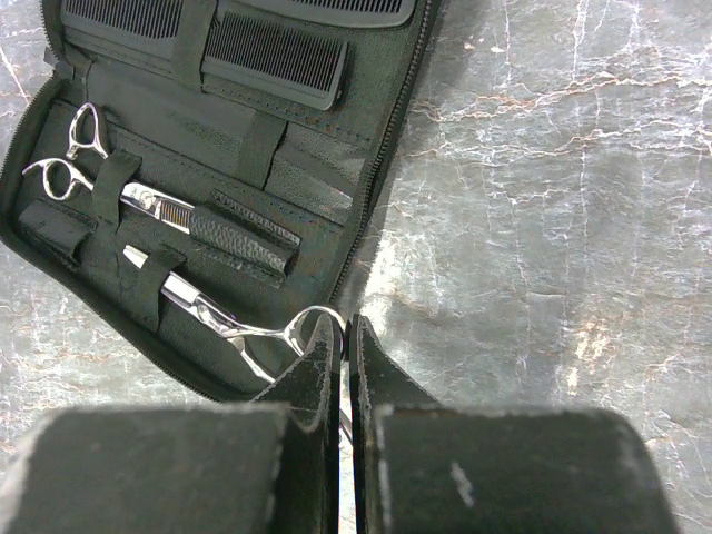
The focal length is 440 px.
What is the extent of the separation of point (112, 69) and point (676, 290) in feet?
0.89

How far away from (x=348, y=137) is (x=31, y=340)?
241 millimetres

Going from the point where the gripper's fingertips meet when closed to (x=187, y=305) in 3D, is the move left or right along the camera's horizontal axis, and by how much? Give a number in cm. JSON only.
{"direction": "left", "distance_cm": 7.3}

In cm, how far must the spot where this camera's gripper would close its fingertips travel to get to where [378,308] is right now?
3.1

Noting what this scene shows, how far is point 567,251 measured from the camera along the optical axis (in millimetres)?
150

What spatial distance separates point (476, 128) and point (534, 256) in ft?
0.17

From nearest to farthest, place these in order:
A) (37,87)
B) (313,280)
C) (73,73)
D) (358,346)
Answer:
(358,346) → (313,280) → (73,73) → (37,87)

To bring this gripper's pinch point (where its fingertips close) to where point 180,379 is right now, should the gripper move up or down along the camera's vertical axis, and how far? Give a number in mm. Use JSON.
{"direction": "down", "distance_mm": 31}

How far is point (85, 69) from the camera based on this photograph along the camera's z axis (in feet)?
0.77

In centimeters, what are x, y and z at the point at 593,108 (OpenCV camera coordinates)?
(8.2, -5.5, 14.7)

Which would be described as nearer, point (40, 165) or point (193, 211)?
point (193, 211)

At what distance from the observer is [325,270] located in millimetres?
180

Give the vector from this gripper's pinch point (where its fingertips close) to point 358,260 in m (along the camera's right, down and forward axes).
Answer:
(0.004, -0.024, 0.032)

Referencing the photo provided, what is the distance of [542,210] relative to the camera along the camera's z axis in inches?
6.05

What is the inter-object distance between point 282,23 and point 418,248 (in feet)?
0.36

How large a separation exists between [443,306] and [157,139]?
164 mm

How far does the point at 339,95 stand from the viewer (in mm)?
175

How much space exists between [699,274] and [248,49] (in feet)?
0.62

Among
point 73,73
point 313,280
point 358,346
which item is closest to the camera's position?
point 358,346

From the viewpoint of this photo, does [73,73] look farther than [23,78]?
No

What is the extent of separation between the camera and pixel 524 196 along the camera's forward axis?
156 mm

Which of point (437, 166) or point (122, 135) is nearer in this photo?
point (437, 166)

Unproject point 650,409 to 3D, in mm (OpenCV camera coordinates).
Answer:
(97, 46, 140)

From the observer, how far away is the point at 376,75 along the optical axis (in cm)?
17.0

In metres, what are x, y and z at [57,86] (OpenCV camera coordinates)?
(-0.168, -0.103, 0.243)

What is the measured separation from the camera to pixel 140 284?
0.21 m

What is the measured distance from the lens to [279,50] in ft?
0.60
